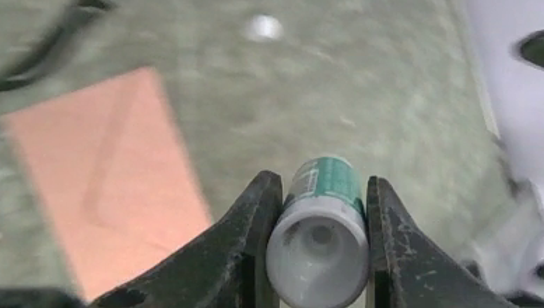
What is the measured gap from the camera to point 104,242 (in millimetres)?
442

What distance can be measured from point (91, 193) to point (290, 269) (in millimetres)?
339

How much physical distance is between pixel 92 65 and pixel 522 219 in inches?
24.49

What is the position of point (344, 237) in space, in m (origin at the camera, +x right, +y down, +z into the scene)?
(0.015, 0.017, 0.122)

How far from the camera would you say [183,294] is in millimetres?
80

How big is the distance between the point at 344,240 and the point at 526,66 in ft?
2.423

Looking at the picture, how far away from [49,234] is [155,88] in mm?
128

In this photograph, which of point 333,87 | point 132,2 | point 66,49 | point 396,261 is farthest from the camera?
point 333,87

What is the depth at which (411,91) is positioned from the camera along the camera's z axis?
677 millimetres

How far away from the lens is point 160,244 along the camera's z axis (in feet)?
1.534

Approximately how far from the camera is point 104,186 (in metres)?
0.443

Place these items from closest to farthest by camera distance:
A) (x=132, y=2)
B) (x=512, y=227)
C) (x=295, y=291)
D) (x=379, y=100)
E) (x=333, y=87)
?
(x=295, y=291) < (x=132, y=2) < (x=333, y=87) < (x=379, y=100) < (x=512, y=227)

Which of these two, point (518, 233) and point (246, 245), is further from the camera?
point (518, 233)

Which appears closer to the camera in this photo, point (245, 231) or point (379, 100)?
point (245, 231)

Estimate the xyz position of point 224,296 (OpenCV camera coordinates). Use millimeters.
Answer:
(-6, 18, 81)

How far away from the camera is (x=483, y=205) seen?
757 millimetres

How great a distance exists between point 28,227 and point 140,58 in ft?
0.467

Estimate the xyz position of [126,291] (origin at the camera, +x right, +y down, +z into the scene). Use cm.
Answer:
(-1.8, 1.8, 8.2)

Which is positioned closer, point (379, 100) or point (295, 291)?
point (295, 291)

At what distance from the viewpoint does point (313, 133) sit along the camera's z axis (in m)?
0.576

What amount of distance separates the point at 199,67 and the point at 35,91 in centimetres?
12.9

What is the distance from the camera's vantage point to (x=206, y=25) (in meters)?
0.506

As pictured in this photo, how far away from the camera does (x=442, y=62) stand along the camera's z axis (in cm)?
71.9
